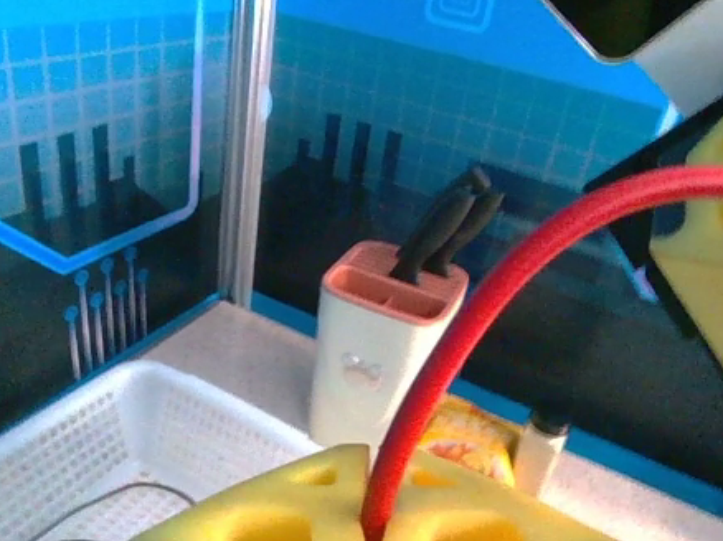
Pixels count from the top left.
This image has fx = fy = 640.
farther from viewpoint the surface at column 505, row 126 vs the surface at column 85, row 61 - The surface at column 505, row 126
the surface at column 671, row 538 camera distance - 68.4 cm
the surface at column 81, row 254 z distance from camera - 70.8 cm
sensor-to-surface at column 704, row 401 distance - 73.8 cm
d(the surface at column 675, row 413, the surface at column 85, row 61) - 75.6 cm
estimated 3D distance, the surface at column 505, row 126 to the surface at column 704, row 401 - 39.0 cm
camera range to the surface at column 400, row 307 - 65.8 cm
